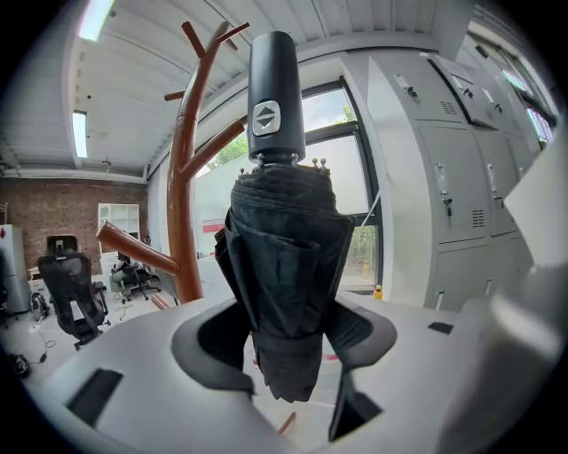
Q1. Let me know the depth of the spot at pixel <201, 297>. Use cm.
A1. Around 13.8 centimeters.

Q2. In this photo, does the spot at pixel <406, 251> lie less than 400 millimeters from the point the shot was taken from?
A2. no

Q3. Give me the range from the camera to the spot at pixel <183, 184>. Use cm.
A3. About 13.1 centimeters from the camera.

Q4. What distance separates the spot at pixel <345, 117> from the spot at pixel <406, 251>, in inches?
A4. That's roughly 50.8 inches.

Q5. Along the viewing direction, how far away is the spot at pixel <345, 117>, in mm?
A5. Roughly 1021 millimeters.

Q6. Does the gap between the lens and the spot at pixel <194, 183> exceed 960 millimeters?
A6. yes

